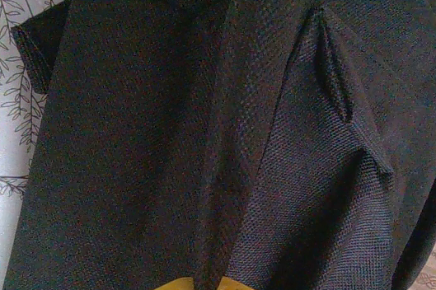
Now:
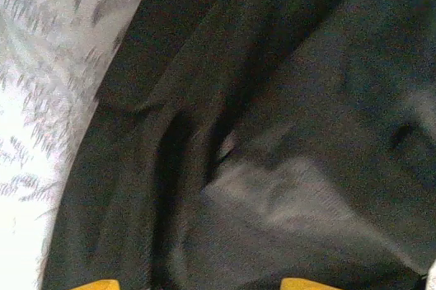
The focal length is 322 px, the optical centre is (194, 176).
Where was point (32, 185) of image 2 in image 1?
out of view
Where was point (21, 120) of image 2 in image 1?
out of view
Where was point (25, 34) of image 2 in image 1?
out of view
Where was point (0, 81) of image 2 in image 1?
out of view
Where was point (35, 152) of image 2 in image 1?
out of view
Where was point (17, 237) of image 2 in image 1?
out of view
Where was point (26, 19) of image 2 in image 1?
out of view
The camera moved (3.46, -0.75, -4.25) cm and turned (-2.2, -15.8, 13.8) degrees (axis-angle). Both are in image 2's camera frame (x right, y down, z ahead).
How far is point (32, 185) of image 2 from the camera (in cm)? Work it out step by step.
In image 1: out of view, so can't triangulate
Depth by eye ≈ 19.4 cm
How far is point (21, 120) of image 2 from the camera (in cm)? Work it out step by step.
In image 1: out of view, so can't triangulate
Depth by eye ≈ 18.6 cm
